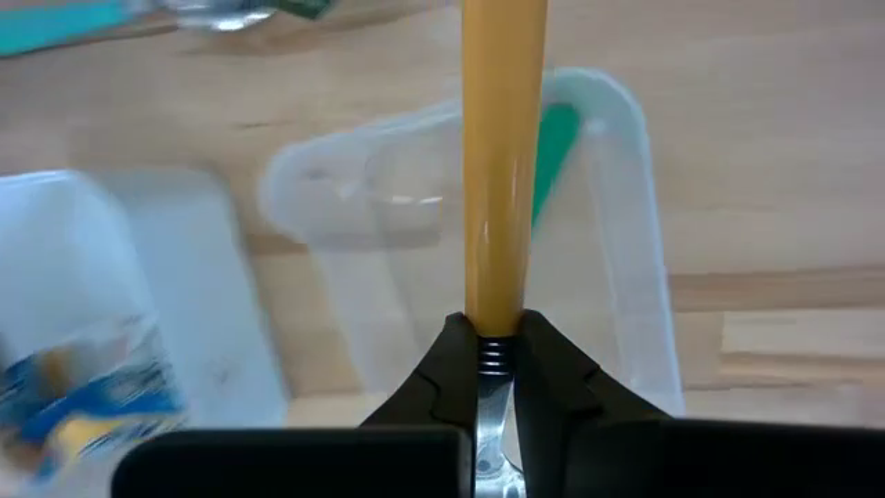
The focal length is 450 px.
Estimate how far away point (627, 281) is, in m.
0.239
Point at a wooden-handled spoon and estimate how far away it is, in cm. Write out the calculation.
Position in the image: (498, 180)
Edges: (463, 168), (533, 168)
Size in the image = 533 - 463 = 70 px
Actual size: about 1.5 cm
Distance from the camera = focal length * actual size / size in the image = 450 * 1.5 / 70 = 9.6 cm
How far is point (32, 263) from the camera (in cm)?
26.7
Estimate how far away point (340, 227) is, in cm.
25.8
